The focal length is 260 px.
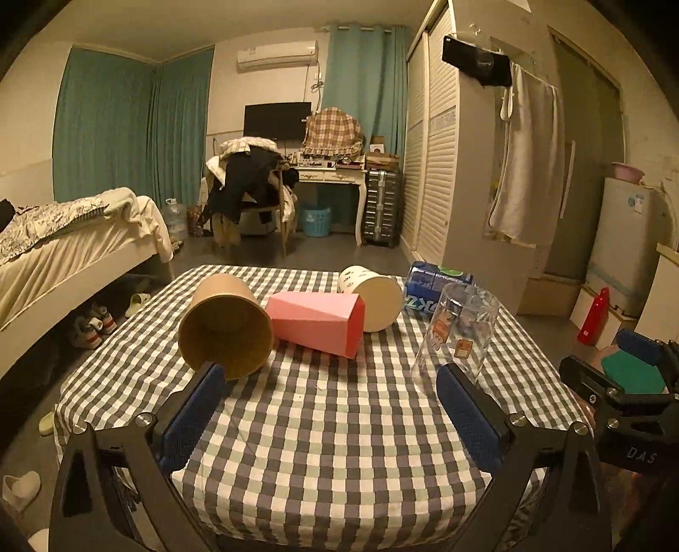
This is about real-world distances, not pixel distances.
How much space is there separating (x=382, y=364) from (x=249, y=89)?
3.14m

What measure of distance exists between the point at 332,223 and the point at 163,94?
2.97 m

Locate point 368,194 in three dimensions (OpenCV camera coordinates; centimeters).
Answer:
(35.4, -86.2, 221.9)

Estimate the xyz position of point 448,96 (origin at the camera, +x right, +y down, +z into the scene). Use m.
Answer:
(0.734, -1.197, 1.150)

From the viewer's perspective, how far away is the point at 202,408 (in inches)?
3.22

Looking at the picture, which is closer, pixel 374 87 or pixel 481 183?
pixel 481 183

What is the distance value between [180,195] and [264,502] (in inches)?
140.73

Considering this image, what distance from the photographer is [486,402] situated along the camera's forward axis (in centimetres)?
7.2

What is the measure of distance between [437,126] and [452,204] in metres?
0.78

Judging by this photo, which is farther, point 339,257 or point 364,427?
point 339,257

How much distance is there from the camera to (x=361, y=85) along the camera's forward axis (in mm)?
2070

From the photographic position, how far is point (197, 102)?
2.29 m

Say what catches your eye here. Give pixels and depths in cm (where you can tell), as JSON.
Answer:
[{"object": "bed", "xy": [63, 237]}, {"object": "brown paper cup", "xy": [224, 327], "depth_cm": 27.8}, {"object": "pink faceted cup", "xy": [318, 322], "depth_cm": 24.2}, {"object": "white paper cup", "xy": [374, 301], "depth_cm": 29.8}]

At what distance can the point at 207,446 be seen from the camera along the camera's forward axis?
0.16 m

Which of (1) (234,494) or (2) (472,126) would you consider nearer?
(1) (234,494)

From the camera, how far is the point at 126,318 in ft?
3.63

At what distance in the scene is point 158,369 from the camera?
22.2 cm

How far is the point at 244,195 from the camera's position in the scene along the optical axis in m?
1.57
